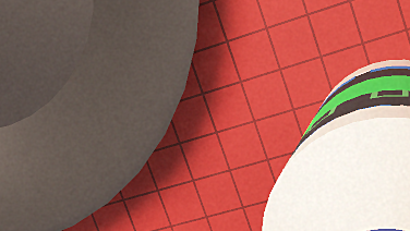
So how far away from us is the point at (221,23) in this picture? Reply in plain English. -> Around 24.5 cm.
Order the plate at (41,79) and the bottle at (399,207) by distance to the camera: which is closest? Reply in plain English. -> The bottle is in front.
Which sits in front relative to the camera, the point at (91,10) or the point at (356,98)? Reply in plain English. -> It's the point at (356,98).
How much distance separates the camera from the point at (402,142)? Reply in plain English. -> It's about 14.0 cm away.
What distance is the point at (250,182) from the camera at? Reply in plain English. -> Looks like 25.4 cm.
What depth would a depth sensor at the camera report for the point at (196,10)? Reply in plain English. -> Roughly 22.7 cm.
